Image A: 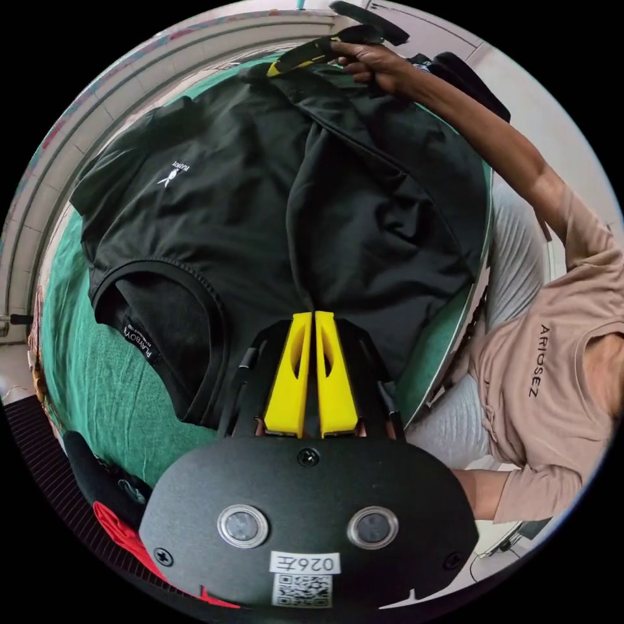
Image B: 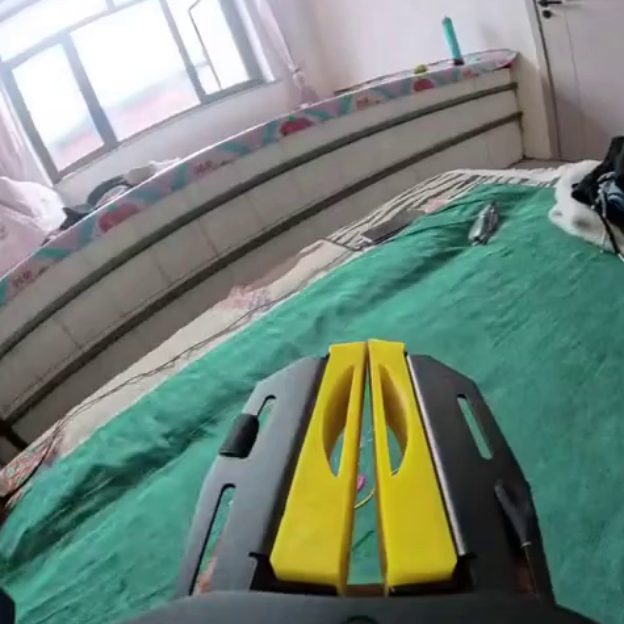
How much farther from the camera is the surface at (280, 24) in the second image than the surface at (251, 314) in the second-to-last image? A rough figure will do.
2891 mm
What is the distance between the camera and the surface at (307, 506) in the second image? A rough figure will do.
69 mm
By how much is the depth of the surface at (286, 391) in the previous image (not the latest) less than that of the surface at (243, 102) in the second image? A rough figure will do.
3242 mm
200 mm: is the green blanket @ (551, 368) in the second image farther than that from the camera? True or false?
true
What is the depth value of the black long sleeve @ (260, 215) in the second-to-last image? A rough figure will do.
181 mm
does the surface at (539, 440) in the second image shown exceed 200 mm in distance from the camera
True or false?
true
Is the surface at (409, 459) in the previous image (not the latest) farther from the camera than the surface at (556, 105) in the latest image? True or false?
false
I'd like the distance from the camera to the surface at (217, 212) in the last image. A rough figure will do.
1540 mm
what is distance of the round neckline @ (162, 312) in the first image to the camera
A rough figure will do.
164 mm
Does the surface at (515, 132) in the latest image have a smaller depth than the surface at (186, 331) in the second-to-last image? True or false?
false
